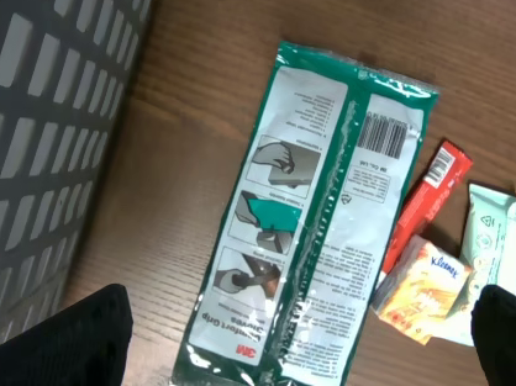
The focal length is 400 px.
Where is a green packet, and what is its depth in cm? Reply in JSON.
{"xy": [340, 127], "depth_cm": 32.6}
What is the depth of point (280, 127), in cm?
32.3
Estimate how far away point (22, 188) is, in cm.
18.0
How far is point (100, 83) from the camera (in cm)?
24.0
